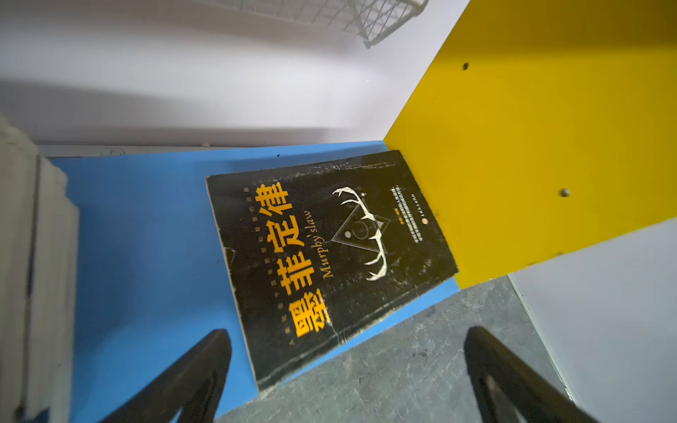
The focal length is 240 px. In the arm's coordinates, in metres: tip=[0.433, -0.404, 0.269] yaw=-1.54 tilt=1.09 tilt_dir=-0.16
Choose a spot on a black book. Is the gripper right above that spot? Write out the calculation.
Black book: at (329, 256)
Going straight down, the gripper lands at: (295, 360)
Error right in the picture ≈ 0.020 m
Error up in the picture ≈ 0.071 m
Picture right, in the arm's axes = (cos(yaw), sin(yaw)) = (cos(-1.54), sin(-1.54)) = (0.031, -1.000)
Picture up, in the arm's axes = (-sin(yaw), cos(yaw)) = (1.000, 0.031)
Move = error right × picture right + error up × picture up = 0.020 × (0.031, -1.000) + 0.071 × (1.000, 0.031) = (0.072, -0.018) m
Goal = tip + move = (0.433, -0.404) + (0.072, -0.018) = (0.505, -0.422) m
Length of the move = √(0.072² + (-0.018)²) = 0.074 m
Lined up (within 0.02 m)? 0.074 ≥ 0.02, so no
